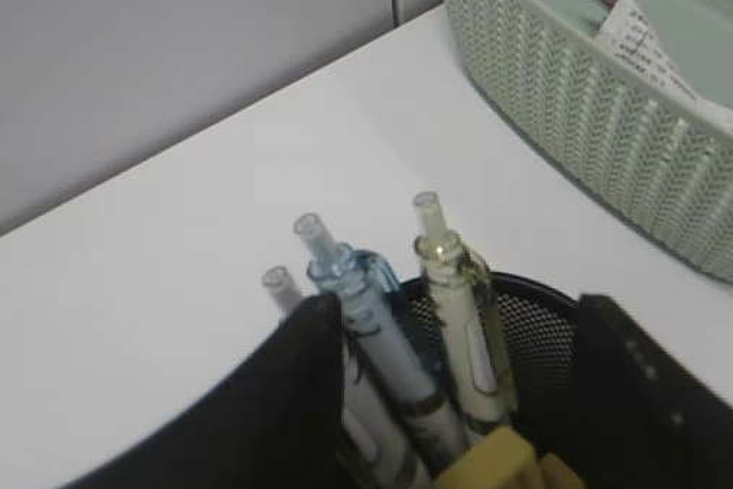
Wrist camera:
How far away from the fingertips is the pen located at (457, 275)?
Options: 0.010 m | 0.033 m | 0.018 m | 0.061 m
0.033 m
